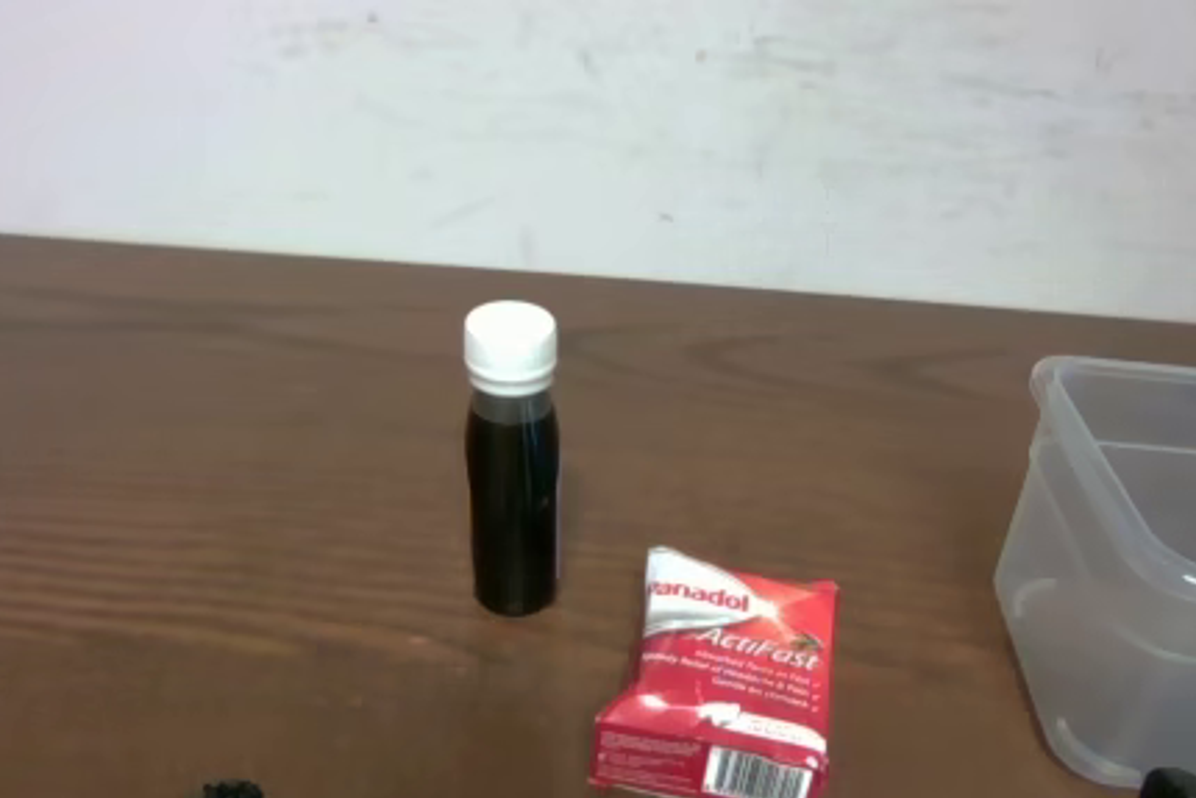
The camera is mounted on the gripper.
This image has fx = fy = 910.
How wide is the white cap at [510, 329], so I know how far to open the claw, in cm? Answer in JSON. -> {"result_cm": 2.8}
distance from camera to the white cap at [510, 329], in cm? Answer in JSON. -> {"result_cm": 28.4}
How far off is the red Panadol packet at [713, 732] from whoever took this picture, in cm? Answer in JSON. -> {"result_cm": 26.6}
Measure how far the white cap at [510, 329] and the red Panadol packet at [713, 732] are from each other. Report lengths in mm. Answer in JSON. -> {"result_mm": 139}
